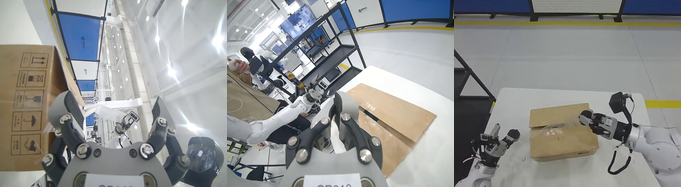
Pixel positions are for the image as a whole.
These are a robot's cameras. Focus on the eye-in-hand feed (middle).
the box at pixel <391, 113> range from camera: 27 cm
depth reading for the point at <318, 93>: 45 cm
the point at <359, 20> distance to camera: 272 cm
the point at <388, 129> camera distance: 25 cm
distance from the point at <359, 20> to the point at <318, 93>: 347 cm
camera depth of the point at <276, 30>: 370 cm
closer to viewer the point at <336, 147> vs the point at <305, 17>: the point at <336, 147>
